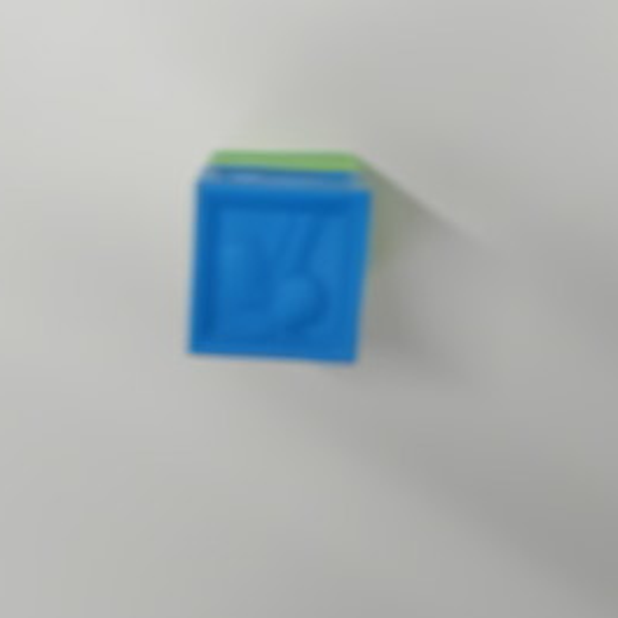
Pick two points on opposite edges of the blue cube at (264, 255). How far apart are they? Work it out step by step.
True size ≈ 5.1 cm
Opposite edges: (197, 252), (365, 260)
Apparent size = √((365 − 197)² + (260 − 252)²) = 168 px
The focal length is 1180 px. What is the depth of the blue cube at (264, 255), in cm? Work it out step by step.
Depth = focal length × true size / apparent size = 1180 × 5.1 / 168 = 35.8 cm
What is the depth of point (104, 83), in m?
0.45
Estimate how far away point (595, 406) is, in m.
0.48
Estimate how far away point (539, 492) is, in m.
0.49
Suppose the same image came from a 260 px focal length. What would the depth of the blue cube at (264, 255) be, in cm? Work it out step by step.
Depth = focal length × true size / apparent size = 260 × 5.1 / 168 = 7.9 cm
